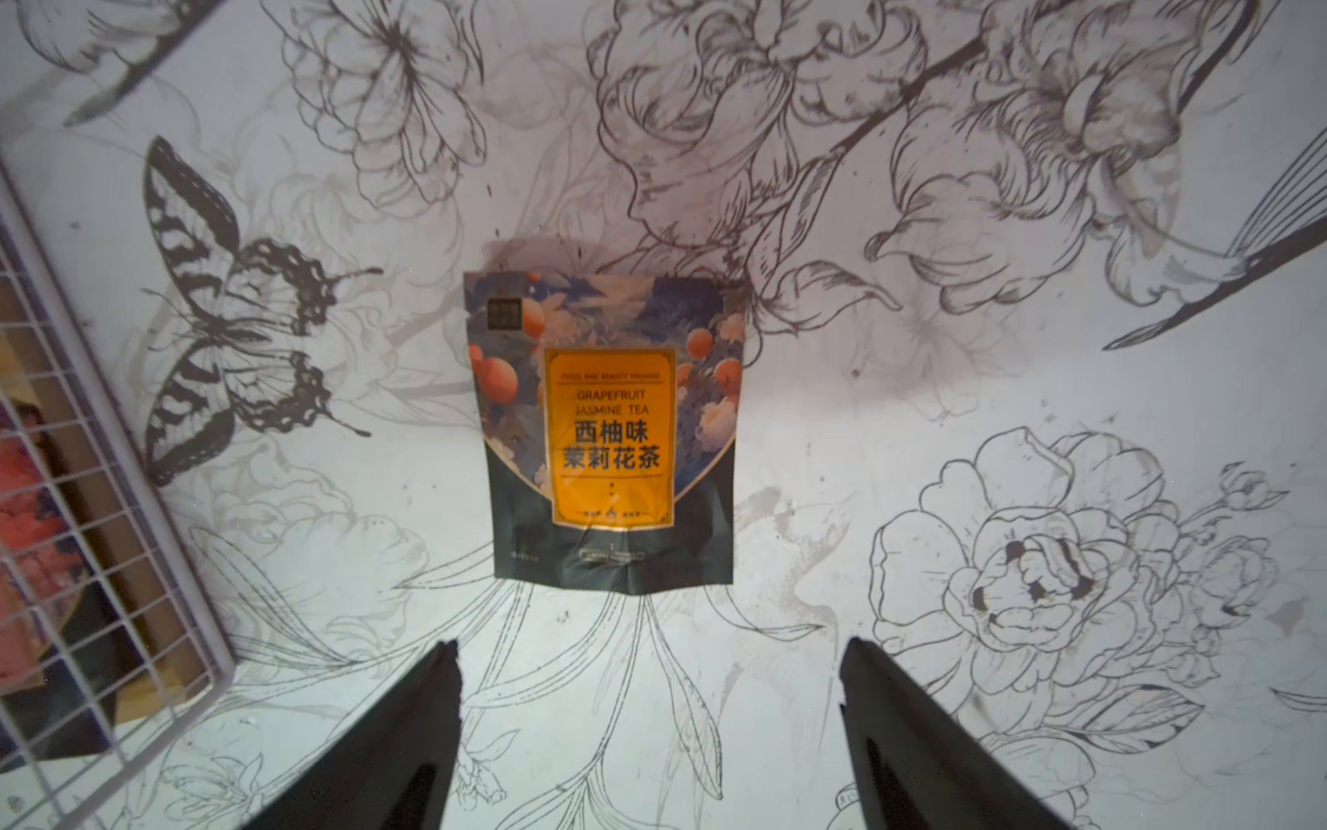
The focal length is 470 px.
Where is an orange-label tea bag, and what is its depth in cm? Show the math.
Pixel: (610, 407)
Endpoints: (610, 349), (611, 529)
Size in pixels = √((611 - 610)² + (529 - 349)²) = 180 px
Real size ≈ 5.1 cm
Depth = focal length × real size / size in pixels = 470 × 5.1 / 180 = 13.3 cm
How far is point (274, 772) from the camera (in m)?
0.161
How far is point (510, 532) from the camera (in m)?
0.146
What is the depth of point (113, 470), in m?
0.134
